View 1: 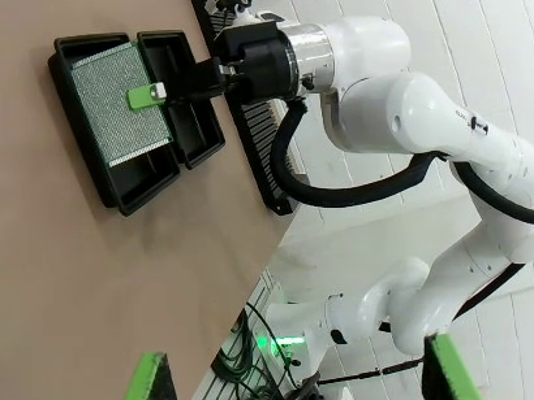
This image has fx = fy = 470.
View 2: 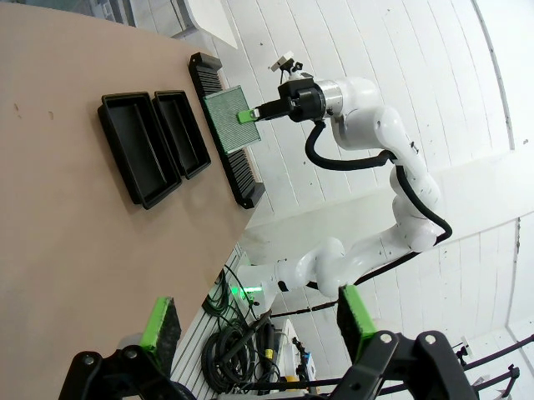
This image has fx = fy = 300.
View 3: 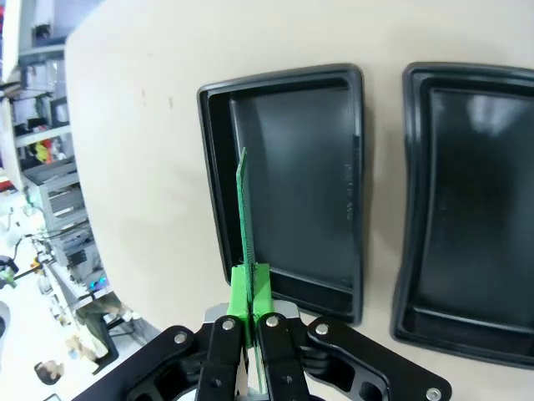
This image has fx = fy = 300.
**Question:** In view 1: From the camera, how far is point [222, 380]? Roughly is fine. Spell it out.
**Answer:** Eighty-five centimetres

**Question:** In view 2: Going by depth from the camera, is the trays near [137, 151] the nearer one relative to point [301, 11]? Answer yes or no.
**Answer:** Yes

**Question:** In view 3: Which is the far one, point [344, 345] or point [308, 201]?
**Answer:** Point [308, 201]

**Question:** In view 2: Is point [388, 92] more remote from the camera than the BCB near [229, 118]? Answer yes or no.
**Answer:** Yes

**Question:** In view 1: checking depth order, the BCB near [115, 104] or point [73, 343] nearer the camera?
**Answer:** Point [73, 343]

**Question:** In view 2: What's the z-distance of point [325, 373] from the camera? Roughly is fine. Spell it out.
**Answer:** Two hundred seventy-nine centimetres

